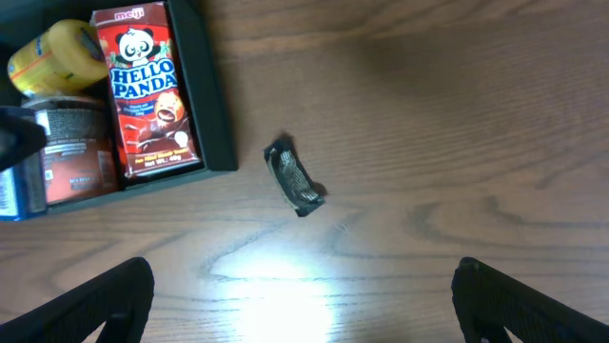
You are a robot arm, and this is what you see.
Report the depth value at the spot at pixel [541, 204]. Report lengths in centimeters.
I'd estimate 31.0 cm.
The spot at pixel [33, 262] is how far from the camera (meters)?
0.360 m or so.
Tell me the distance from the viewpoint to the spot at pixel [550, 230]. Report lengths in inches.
Maybe 12.2 in.
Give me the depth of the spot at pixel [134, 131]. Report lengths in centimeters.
Estimated at 25.4 cm.
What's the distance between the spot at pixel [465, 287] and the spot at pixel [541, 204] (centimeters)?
I get 29.5 cm.
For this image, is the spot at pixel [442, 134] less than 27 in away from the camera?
Yes
